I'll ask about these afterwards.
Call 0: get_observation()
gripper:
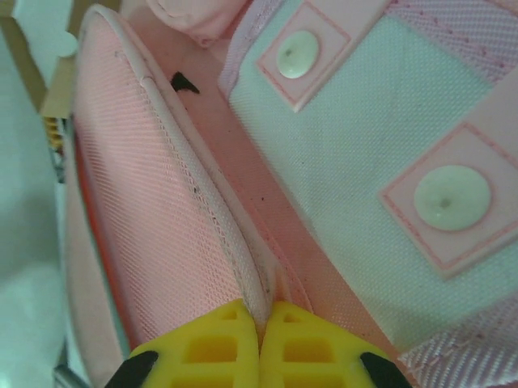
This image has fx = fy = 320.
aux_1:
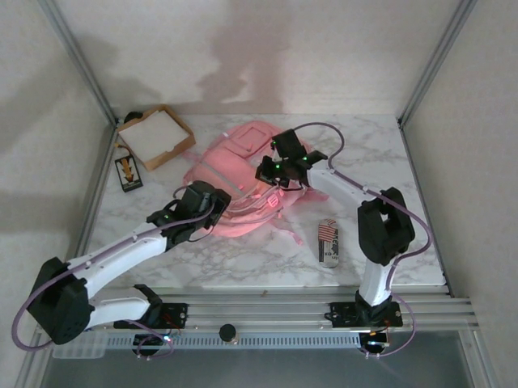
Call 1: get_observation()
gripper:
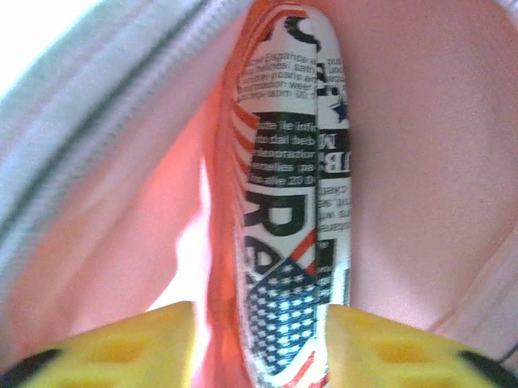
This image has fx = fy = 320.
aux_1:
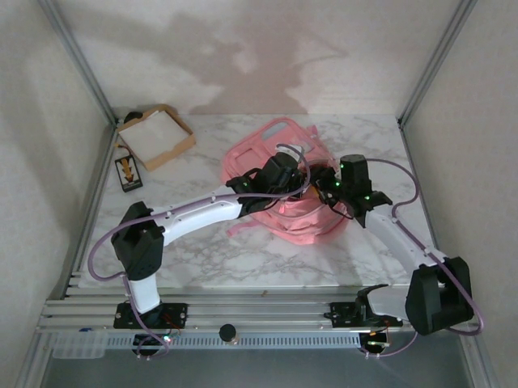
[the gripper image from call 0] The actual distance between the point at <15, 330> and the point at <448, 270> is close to 70.9 centimetres.
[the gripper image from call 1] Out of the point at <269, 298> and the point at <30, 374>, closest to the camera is the point at <30, 374>.
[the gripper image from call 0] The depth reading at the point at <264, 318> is 7.9 centimetres.
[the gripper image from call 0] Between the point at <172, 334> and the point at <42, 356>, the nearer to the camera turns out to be the point at <172, 334>.
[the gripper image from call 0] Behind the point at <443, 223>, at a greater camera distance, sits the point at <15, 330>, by 47.5 centimetres.
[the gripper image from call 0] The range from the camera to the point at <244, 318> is 7.9 centimetres.
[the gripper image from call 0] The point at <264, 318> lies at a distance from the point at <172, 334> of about 2.2 centimetres.
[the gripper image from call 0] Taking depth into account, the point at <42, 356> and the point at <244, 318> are 70.5 centimetres apart.
